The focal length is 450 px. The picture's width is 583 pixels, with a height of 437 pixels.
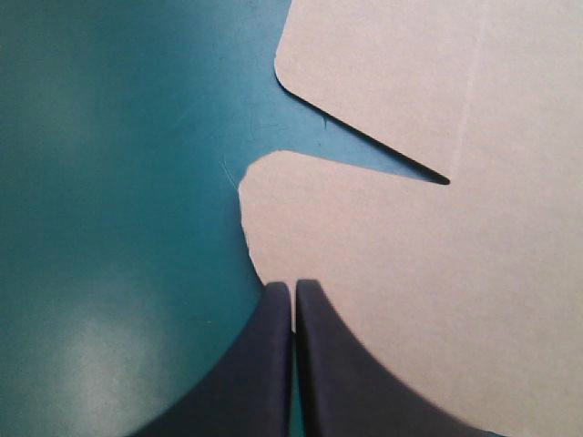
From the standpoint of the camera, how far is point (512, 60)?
0.741 feet

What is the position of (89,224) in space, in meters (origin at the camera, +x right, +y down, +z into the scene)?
(-0.091, 0.013, 0.208)

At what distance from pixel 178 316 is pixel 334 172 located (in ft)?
0.316

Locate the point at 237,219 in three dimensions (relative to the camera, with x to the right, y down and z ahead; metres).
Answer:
(-0.023, 0.011, 0.208)

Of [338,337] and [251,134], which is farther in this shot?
[251,134]

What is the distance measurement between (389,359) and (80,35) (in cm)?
21.5

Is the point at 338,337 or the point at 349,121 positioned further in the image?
the point at 349,121

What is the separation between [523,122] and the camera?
0.219 metres

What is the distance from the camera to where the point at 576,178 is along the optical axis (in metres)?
0.213

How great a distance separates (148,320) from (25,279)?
59 millimetres

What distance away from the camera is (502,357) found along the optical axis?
19.5cm

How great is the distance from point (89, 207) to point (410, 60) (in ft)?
0.558

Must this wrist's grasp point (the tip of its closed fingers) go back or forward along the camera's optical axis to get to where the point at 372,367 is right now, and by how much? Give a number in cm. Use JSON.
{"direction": "back", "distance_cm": 4.4}

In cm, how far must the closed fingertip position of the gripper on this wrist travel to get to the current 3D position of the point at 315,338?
3.4

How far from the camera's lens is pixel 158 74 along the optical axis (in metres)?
0.225

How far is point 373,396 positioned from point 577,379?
0.174 m

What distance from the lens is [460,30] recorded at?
0.229 meters

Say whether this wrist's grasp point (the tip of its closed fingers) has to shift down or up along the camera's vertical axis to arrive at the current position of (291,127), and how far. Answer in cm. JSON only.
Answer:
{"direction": "up", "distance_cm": 6.5}

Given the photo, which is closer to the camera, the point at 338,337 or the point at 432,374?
the point at 338,337

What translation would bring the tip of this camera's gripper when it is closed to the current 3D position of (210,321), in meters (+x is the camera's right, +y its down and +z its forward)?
(-0.035, 0.024, 0.078)

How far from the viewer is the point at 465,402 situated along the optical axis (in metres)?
0.190

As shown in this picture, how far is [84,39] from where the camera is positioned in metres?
0.229

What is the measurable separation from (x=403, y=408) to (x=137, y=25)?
0.224 metres

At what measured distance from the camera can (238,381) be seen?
0.238 feet

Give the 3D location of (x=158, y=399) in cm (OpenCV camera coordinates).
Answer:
(-5.5, 8.6, 19.1)
